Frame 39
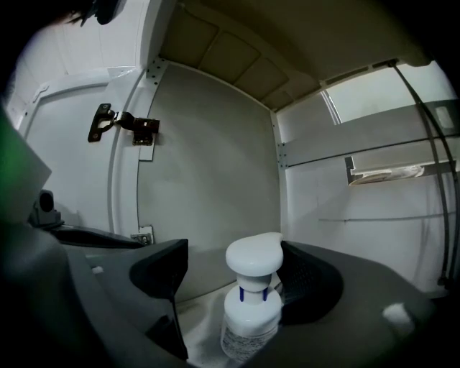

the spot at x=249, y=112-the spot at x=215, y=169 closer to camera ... The spot at x=215, y=169.
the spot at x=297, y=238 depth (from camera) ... 31 cm.
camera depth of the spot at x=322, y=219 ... 26 cm.
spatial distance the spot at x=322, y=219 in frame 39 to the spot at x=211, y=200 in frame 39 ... 32 cm.
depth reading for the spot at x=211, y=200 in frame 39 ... 20 cm.
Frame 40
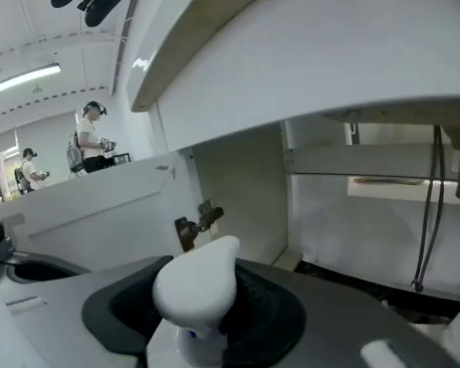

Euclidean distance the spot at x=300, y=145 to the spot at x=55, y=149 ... 417 cm.
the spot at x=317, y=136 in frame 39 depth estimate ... 25 cm.
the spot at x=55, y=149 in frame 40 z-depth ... 187 cm.
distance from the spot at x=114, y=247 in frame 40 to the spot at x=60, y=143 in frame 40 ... 398 cm.
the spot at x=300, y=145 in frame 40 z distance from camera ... 51 cm.
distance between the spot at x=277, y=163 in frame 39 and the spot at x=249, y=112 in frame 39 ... 18 cm.
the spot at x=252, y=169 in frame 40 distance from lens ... 39 cm.
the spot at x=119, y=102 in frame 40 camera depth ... 245 cm.
